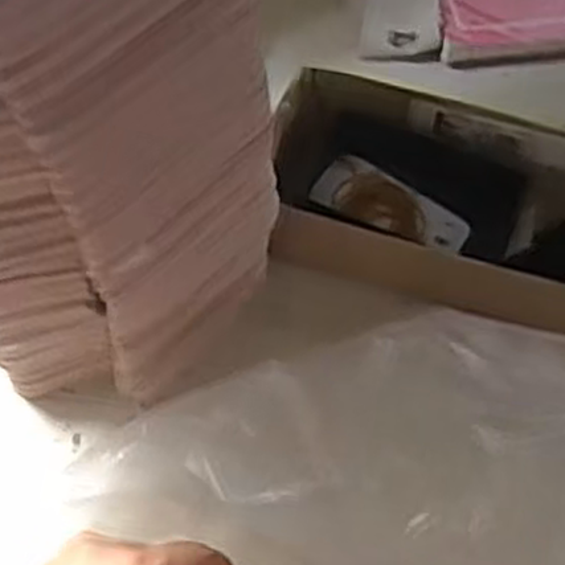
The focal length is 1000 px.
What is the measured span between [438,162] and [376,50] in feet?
0.386

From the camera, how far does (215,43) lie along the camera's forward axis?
1.353 feet

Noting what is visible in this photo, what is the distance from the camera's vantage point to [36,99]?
14.65 inches

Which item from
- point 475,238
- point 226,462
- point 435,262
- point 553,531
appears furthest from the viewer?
point 475,238

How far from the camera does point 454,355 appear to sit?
0.517 meters

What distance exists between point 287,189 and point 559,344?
21.5cm

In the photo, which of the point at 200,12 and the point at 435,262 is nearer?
the point at 200,12

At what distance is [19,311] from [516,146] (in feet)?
1.100

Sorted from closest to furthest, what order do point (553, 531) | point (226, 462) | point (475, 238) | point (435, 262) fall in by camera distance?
point (553, 531)
point (226, 462)
point (435, 262)
point (475, 238)

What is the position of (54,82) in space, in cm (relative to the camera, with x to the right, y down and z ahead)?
(-8.4, -7.3, 37.2)

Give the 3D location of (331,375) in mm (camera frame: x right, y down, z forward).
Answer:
(26, 49, 526)

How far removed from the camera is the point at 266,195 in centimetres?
54.7

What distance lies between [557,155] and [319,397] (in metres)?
0.250

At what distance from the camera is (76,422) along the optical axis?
61.1 centimetres

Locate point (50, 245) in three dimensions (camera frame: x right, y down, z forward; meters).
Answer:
(-0.114, -0.018, 0.497)

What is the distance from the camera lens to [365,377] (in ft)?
1.689

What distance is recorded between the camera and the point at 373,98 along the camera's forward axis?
26.00 inches

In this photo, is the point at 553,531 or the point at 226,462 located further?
the point at 226,462

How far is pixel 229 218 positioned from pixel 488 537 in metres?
0.209

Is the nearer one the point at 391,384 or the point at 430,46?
the point at 391,384

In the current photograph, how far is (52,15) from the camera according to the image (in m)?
0.355

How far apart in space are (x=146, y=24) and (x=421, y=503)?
0.247 metres

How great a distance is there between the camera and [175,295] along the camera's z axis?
0.535 meters
